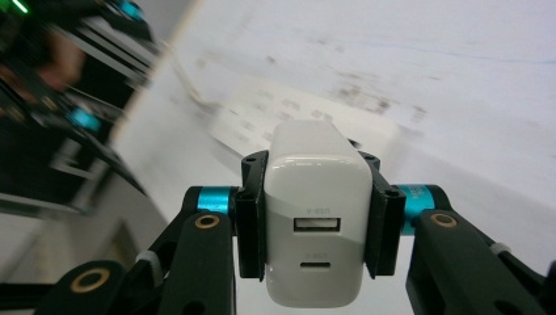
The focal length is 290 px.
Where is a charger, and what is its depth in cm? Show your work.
Position in the image: (317, 173)
Endpoints: (266, 214), (367, 214)
Span in the image = 367 − 266 = 101 px
Physical span ≈ 2.9 cm
Depth = focal length × physical span / span in the image = 290 × 2.9 / 101 = 8.3 cm
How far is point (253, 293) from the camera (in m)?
0.265
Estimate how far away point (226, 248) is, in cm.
6.1
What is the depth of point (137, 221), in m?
1.663
